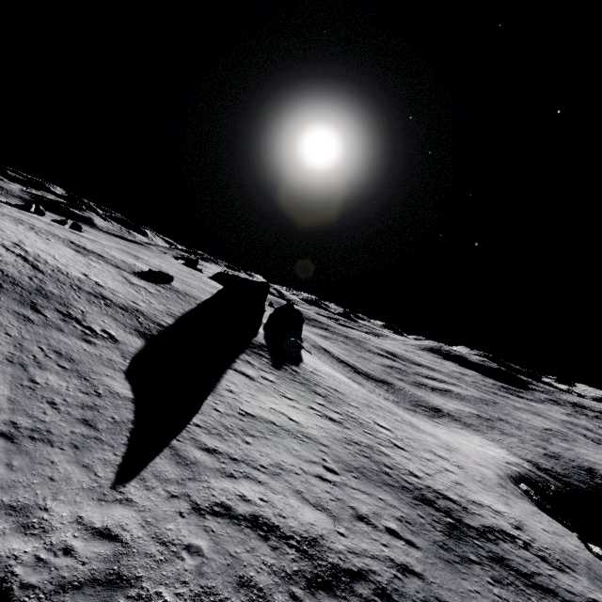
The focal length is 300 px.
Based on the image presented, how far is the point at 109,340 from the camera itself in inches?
640

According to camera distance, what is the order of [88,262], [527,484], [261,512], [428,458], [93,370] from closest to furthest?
[261,512] → [93,370] → [428,458] → [88,262] → [527,484]

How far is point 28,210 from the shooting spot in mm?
52125

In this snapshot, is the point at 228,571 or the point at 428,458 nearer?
the point at 228,571

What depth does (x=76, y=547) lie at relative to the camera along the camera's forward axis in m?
6.46

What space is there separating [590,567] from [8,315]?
1233 inches

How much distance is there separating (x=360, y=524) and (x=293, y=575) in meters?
4.06

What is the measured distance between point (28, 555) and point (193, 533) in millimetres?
3388

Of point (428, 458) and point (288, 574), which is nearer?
point (288, 574)

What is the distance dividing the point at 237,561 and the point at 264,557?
81 centimetres

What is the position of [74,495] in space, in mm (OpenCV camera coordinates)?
(-5704, 4898, 7590)

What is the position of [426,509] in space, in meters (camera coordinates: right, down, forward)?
(5.89, 9.77, 14.11)

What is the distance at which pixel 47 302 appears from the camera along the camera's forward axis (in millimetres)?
16344

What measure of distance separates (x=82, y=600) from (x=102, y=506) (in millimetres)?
2220

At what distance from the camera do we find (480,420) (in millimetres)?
79250

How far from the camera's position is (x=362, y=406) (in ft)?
88.1

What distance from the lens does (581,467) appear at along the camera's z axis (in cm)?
6669

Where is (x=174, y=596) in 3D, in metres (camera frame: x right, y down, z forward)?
(-2.65, 6.21, 6.32)

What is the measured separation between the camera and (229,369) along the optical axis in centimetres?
2102

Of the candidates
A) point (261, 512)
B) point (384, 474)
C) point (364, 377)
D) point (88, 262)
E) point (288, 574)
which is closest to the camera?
point (288, 574)

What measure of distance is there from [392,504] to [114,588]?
1109 centimetres

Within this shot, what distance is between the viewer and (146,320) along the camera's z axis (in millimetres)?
21922

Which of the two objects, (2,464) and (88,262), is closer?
(2,464)
